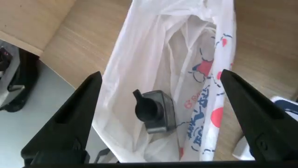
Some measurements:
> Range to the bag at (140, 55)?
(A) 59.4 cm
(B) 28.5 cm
(B) 28.5 cm
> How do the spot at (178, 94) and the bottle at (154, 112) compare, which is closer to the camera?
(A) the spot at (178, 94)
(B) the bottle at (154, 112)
(B) the bottle at (154, 112)
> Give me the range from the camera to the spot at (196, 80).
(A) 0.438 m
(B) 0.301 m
(B) 0.301 m
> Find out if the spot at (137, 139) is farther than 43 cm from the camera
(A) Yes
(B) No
(B) No
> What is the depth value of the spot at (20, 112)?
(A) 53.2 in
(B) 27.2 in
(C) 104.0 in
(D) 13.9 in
(A) 53.2 in
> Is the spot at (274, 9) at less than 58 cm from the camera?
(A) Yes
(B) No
(A) Yes
